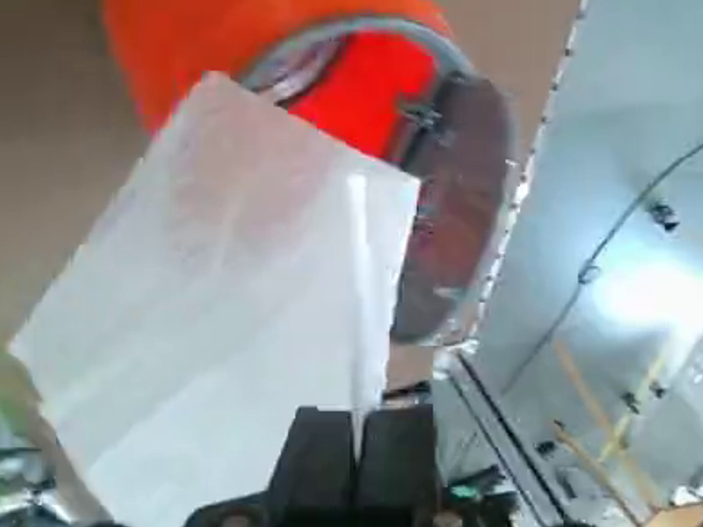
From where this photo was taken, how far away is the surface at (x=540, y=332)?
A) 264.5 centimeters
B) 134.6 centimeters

A) 264.5 centimeters

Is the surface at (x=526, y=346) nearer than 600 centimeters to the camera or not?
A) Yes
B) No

A) Yes

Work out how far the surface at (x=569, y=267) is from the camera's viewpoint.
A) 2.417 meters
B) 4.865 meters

A) 2.417 meters

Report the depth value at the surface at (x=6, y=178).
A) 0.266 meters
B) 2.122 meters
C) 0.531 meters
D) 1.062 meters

C) 0.531 meters

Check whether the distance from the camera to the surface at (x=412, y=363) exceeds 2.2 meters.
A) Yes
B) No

B) No

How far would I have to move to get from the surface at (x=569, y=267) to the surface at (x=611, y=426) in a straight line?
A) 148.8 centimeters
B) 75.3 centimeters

A) 148.8 centimeters

